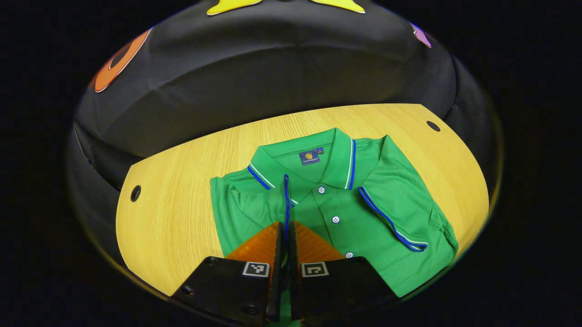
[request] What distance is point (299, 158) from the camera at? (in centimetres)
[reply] Maybe 22.2 cm.
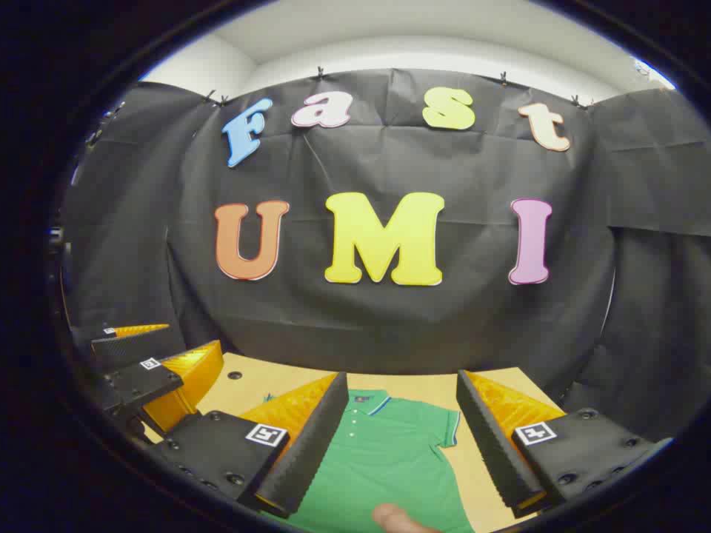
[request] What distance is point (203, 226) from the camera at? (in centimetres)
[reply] Maybe 77.9 cm.
